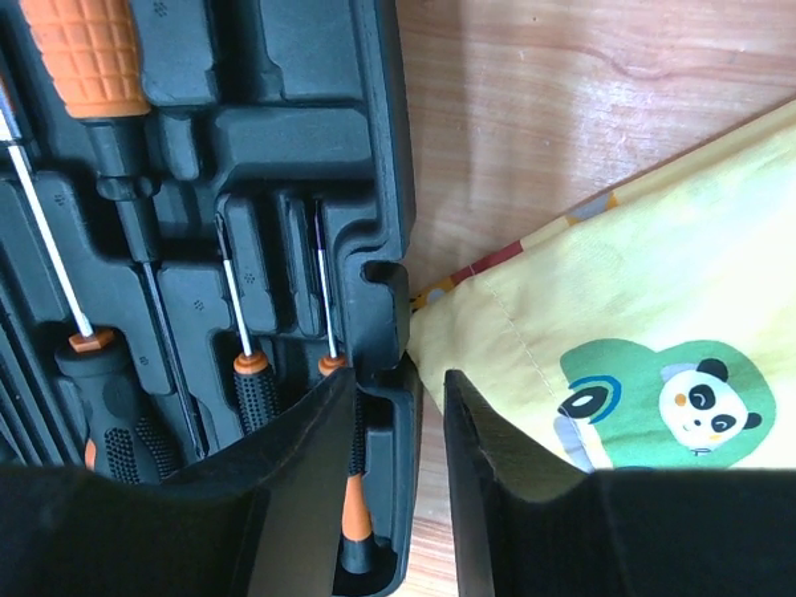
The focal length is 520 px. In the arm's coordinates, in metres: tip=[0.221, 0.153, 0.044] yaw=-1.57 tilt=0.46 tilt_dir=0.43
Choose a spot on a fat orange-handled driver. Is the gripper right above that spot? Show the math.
Fat orange-handled driver: pixel (86, 40)
Going straight down, the gripper lands at: (399, 381)
Offset right in the image ≈ -0.077 m
Offset up in the image ≈ 0.088 m
Image right, in the arm's axes = (cos(yaw), sin(yaw)) = (cos(-1.57), sin(-1.57)) = (0.001, -1.000)
Image up, in the arm's axes = (-sin(yaw), cos(yaw)) = (1.000, 0.001)
Move = offset right · image right + offset up · image up = -0.077 · (0.001, -1.000) + 0.088 · (1.000, 0.001) = (0.088, 0.077) m
New position = tip + move = (0.221, 0.153) + (0.088, 0.077) = (0.309, 0.230) m
Distance to move = √(0.088² + 0.077²) = 0.117 m
Lined up (within 0.02 m)? 0.117 ≥ 0.02, so no
